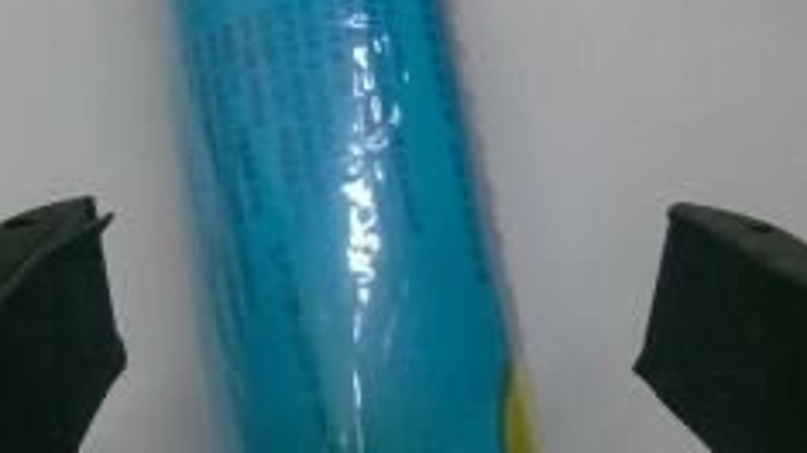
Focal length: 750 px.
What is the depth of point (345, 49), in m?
0.122
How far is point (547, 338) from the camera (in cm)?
17.6
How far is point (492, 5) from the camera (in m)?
0.190
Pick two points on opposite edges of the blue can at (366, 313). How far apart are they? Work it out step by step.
Real span ≈ 5.0 cm
Edge pixels: (203, 331), (503, 299)
Span in pixels = sqrt((503 - 203)^2 + (331 - 299)^2) = 302 px
